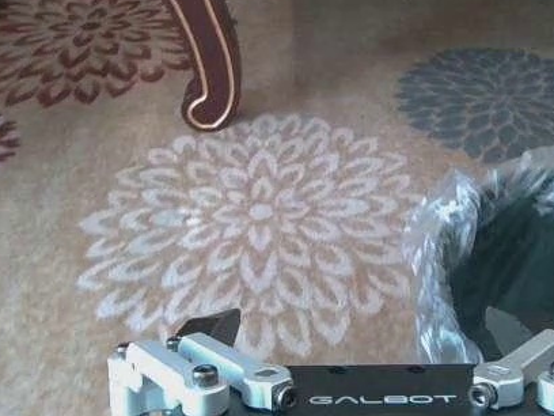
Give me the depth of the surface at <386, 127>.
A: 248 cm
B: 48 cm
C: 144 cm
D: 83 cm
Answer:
D
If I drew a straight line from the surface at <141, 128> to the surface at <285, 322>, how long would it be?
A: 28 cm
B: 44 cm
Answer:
B
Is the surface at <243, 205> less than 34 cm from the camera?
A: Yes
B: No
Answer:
B
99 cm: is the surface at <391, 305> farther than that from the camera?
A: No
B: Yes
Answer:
A
